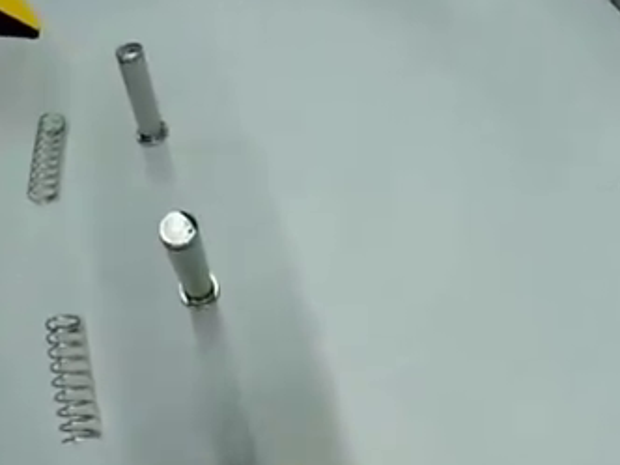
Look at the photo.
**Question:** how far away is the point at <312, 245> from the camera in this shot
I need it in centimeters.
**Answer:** 17.3 cm

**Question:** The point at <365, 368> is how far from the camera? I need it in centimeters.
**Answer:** 15.2 cm

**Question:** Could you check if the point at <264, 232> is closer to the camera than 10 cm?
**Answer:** no

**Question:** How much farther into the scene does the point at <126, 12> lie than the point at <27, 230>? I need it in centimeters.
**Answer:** 9.0 cm

